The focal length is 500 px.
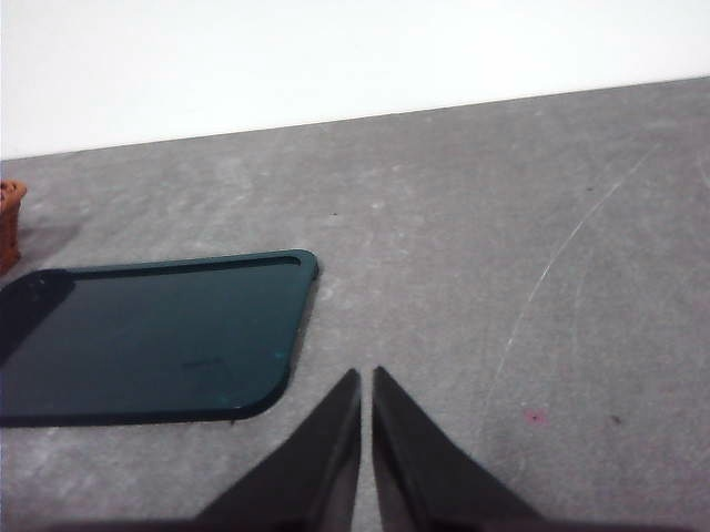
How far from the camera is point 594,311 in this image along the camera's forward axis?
30.5 cm

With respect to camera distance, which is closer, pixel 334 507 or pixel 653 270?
pixel 334 507

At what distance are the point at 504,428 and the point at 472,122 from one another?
1.515 feet

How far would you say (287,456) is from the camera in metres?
0.082

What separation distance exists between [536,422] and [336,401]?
0.577 feet

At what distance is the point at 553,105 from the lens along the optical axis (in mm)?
632

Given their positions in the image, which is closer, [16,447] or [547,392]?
[547,392]

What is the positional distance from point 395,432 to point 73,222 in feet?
1.809

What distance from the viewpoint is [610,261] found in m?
0.346

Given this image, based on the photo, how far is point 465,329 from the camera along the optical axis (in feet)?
1.011

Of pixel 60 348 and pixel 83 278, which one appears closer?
pixel 60 348

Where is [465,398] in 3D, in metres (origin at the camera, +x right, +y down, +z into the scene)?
(0.053, 0.071, 0.263)

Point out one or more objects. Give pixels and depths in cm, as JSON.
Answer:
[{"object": "dark flat tray", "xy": [145, 334], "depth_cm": 34.5}]

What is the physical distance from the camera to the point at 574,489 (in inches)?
8.42

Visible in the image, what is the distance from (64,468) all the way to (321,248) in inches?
9.06

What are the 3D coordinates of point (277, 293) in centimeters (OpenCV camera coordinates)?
(-6.3, 2.1, 36.3)

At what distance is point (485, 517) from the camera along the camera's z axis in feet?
0.217

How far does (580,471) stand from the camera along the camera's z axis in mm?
220
